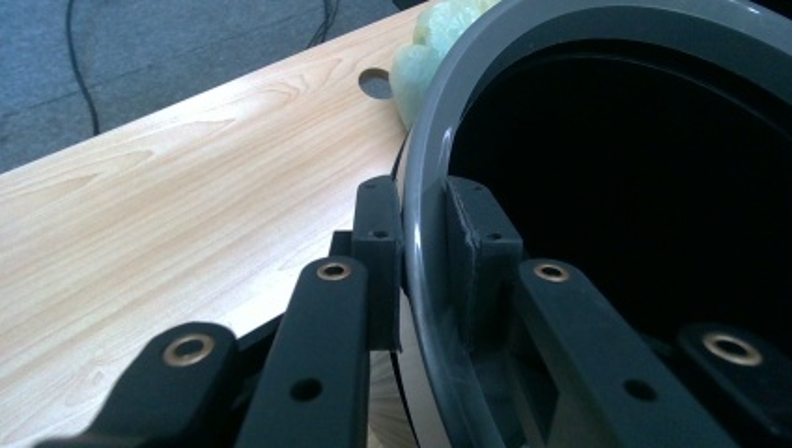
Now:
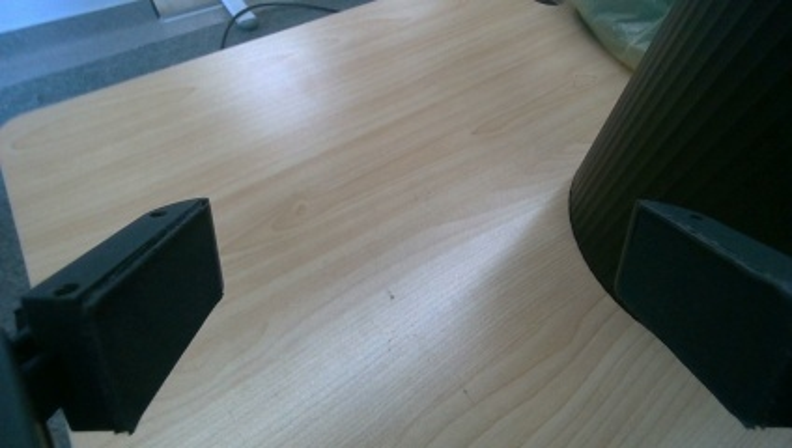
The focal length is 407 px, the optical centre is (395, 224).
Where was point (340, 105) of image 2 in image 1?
[148, 242]
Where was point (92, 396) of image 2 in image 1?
on the gripper
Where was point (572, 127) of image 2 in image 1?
hidden
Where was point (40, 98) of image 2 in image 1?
out of view
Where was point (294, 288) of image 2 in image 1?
out of view
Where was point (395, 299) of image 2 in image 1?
out of view
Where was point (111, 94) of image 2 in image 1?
out of view
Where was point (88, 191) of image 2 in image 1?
out of view
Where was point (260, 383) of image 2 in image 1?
out of view
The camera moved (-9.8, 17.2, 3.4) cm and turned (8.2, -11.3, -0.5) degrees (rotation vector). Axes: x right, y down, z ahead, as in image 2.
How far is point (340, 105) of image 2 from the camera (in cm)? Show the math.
In image 1: (148, 242)
Lens distortion: small
Corrected for the turn = (148, 242) rotated by (-8.2, 11.3, 0.5) degrees = (244, 295)
Shift in y = 295 - 105 = 190 px
Pixels from centre = 295 - 224 = 71 px
Depth = (focal length * move down - pixels from centre * move ahead) / shift = (407 * 17.2 - 71 * 3.4) / 190 = (7000.4 - 241.4) / 190 = 6759 / 190 = 35.6 cm
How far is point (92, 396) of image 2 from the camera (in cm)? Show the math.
In image 1: it moves with the camera, so can't triangulate
Depth ~ 5.9 cm
